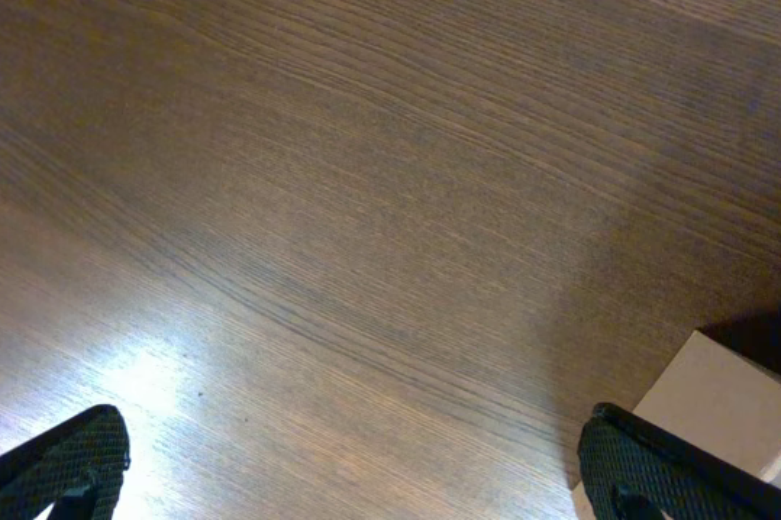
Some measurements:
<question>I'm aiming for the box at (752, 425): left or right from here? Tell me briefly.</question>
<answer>That's right.</answer>
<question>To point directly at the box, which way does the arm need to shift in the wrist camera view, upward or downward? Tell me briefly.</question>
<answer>In the picture, down.</answer>
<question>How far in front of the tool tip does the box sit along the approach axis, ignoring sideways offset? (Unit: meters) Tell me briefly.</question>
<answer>Estimated 0.081 meters.</answer>
